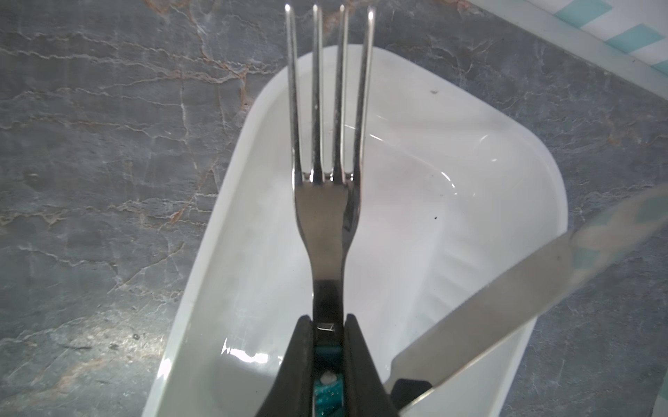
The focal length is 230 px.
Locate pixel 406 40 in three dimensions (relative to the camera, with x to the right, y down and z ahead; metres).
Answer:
(0.054, -0.103, 0.162)

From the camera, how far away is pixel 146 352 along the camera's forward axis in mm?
156

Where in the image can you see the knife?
(506, 307)

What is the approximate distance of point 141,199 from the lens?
0.15 metres

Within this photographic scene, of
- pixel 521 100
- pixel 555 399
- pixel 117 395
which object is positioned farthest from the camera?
pixel 555 399

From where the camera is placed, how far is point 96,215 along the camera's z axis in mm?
144

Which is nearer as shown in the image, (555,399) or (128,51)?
(128,51)

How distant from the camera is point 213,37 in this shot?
14.5 centimetres

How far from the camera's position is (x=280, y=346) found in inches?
6.43

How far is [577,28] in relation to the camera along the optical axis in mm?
209

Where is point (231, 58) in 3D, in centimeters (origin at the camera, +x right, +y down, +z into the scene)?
(-6.1, -8.3, 14.7)

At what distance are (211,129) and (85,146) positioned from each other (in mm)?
73

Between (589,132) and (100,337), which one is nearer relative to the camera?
(100,337)

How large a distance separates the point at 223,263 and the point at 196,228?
28 millimetres

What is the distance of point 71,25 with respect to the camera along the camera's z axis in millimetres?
133

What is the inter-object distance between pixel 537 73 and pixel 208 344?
30.5 cm

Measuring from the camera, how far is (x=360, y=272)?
16.9cm

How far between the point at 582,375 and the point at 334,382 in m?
0.29
